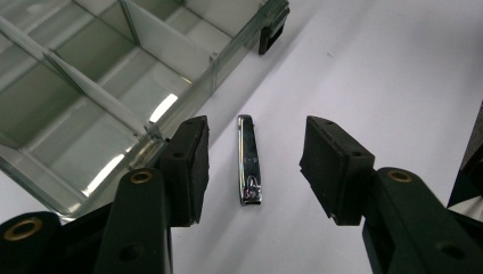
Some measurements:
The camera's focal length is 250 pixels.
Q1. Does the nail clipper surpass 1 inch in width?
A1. no

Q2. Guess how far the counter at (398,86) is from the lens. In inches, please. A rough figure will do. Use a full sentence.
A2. The distance between the camera and the counter comes out to 8 inches.

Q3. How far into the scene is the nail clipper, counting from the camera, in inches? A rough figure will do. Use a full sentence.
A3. The camera is separated from the nail clipper by 6 inches.

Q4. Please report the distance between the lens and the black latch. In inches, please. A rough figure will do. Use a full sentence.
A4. The distance between the lens and the black latch is 6 inches.

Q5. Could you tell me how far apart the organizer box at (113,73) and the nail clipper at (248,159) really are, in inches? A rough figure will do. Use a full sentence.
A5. The distance of the organizer box from the nail clipper is about 4 inches.

